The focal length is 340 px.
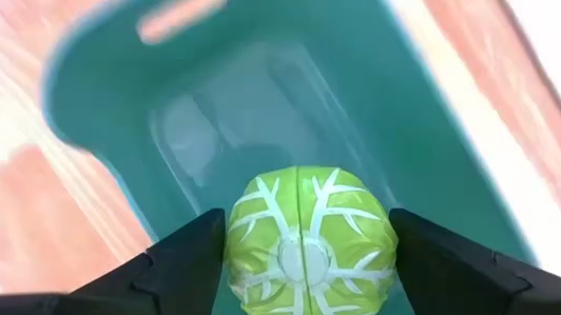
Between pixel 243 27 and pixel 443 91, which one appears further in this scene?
pixel 443 91

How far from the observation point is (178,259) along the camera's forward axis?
0.071m

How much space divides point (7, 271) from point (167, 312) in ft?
0.429

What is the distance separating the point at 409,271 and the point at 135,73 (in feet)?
0.361

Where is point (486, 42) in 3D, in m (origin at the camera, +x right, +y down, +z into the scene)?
(0.096, -0.053, 0.159)

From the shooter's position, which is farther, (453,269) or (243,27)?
(243,27)

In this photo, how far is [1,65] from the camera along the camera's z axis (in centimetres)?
14.9

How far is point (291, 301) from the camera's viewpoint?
0.089 m

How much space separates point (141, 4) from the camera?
9.8 centimetres

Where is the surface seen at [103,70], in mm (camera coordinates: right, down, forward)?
(-56, -28, 108)

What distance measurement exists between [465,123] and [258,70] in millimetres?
98

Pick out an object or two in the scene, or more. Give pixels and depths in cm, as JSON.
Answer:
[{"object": "teal tupperware", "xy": [288, 91], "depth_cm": 15.2}]

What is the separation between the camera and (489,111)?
15.8cm

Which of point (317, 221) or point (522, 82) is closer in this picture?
point (317, 221)

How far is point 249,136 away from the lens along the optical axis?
0.151 meters

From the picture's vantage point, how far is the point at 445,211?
0.468 feet

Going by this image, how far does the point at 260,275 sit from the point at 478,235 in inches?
4.01

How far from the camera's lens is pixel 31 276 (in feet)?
0.483
